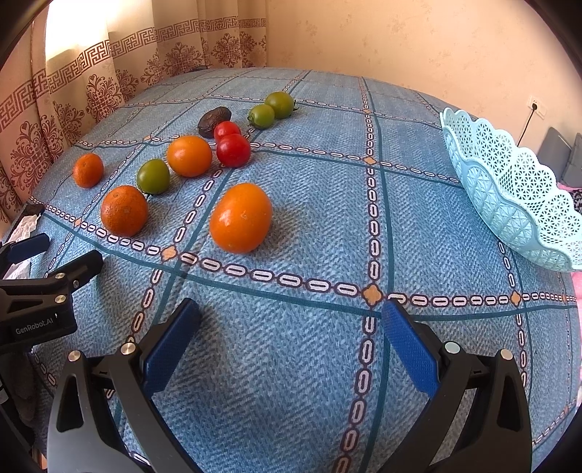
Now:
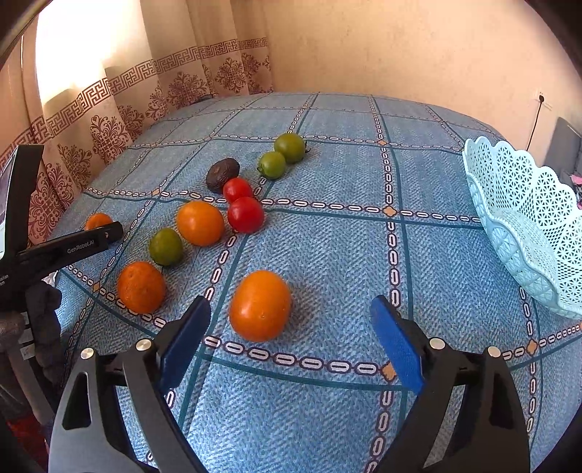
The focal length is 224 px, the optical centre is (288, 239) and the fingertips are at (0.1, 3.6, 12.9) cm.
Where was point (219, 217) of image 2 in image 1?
[208, 151]
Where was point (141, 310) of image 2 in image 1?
[121, 232]
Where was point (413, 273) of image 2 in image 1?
[392, 209]
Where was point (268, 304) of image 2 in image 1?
[250, 207]
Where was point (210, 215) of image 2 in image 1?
[199, 148]
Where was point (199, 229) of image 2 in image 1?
[187, 160]
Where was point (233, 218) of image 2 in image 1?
[221, 151]
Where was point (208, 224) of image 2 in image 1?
[196, 156]
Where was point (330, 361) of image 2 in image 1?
[309, 279]
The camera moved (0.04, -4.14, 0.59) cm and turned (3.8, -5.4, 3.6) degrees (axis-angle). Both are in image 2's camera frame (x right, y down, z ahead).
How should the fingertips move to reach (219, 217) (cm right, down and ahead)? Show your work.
In image 1: (208, 151)
Lens distortion: too large to triangulate
Estimated depth ~ 17.1 cm
Right of the camera ~ -5.5 cm
Down from the camera ~ -1.7 cm
Offset = (right, down, depth) - fingertips = (-5.5, -1.7, 17.1) - (0.1, 3.6, 12.9) = (-5.6, -5.3, 4.2) cm
Between the fingers? no
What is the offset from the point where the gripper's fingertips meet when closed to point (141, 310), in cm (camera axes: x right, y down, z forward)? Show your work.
In image 1: (121, 232)
Lens distortion: too large to triangulate
Estimated depth ~ 13.0 cm
Right of the camera ~ -10.6 cm
Down from the camera ~ 5.2 cm
Offset = (right, down, depth) - fingertips = (-10.6, 5.2, 13.0) - (0.1, 3.6, 12.9) = (-10.7, 1.6, 0.1) cm
Between the fingers? no
